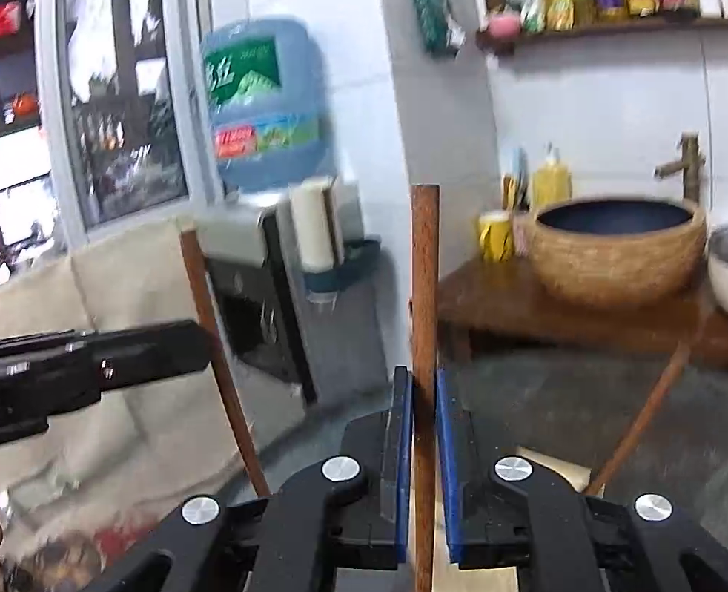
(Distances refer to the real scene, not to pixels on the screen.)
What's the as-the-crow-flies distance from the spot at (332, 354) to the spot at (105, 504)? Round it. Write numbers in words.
seventy-seven centimetres
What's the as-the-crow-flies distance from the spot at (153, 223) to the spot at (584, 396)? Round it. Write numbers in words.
one hundred two centimetres
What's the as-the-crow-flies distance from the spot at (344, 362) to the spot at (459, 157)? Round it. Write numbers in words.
fifty-eight centimetres
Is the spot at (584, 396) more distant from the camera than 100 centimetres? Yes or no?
no
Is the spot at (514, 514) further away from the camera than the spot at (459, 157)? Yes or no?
no
